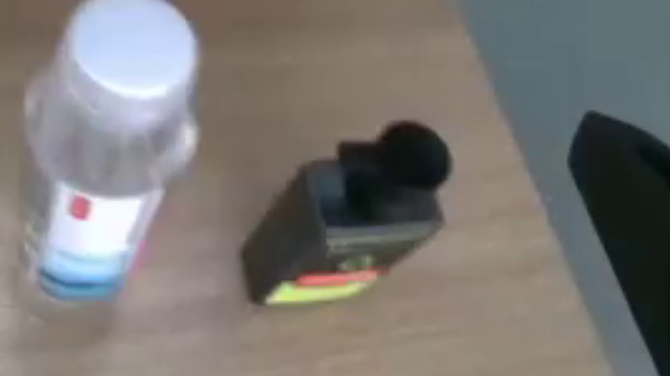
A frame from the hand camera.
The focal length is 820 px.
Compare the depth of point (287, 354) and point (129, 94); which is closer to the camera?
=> point (129, 94)
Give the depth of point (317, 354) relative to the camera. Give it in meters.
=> 0.434
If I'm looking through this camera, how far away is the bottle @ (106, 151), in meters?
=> 0.242
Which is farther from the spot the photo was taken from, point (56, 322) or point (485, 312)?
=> point (485, 312)
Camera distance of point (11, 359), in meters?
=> 0.366
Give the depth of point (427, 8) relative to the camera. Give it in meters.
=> 0.582
